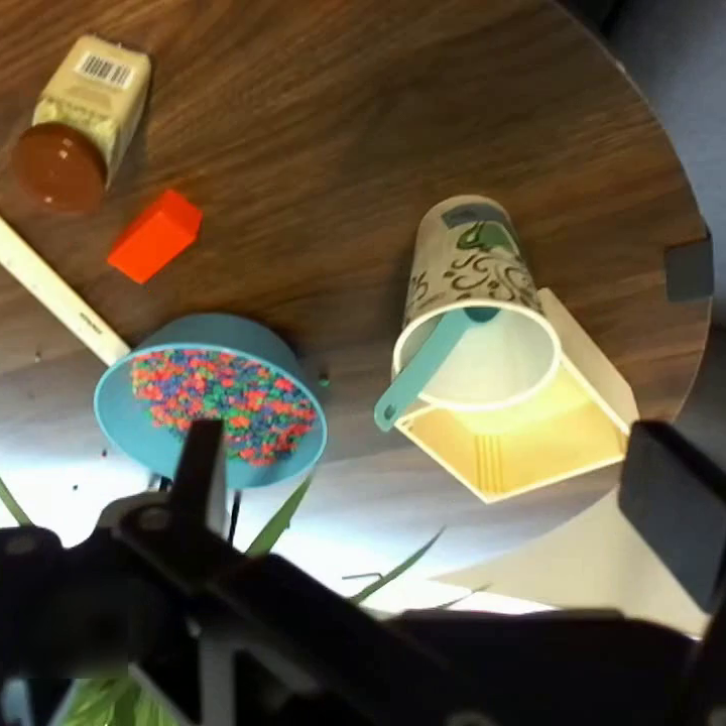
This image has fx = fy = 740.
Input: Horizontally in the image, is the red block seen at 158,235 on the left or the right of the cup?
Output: Left
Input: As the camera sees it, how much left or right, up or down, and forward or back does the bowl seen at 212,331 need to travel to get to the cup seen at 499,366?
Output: 178 millimetres right / 25 millimetres down / 78 millimetres back
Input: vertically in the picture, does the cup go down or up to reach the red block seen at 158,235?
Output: Up
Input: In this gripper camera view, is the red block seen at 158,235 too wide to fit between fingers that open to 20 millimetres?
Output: Yes
